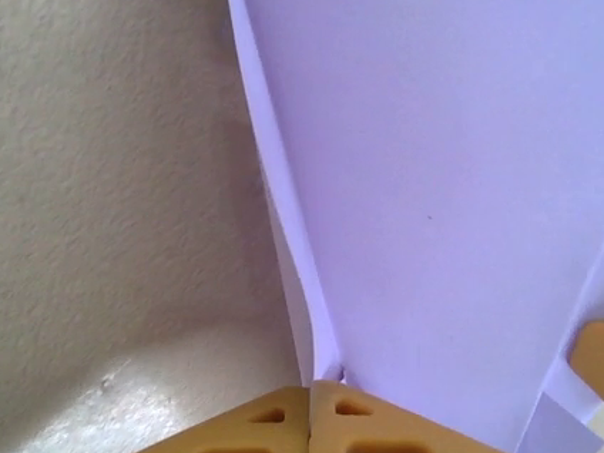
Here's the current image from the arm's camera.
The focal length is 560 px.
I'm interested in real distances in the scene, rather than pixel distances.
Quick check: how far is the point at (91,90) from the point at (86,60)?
5 mm
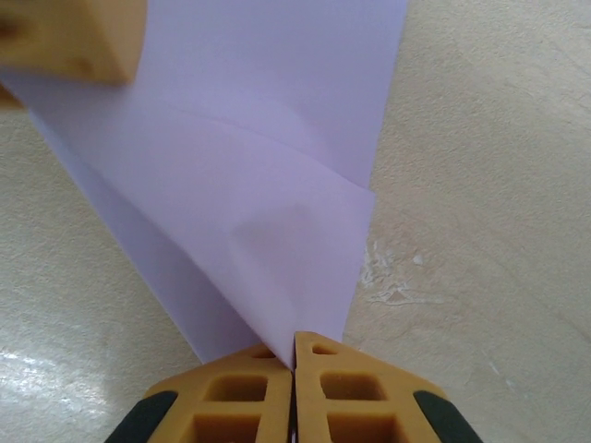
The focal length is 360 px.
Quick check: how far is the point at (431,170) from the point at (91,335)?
115 mm
